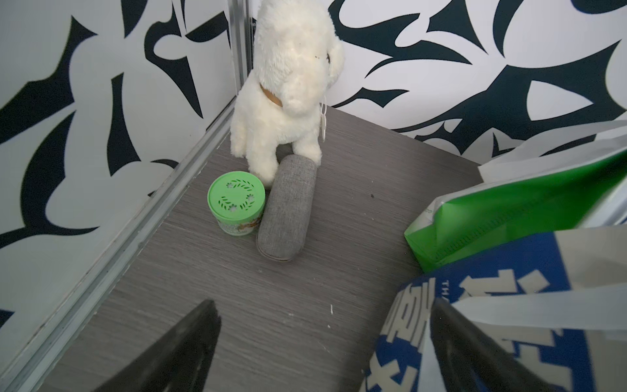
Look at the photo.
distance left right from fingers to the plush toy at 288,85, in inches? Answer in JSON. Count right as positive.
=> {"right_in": -1.3}
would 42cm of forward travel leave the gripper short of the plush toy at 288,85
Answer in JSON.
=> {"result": false}
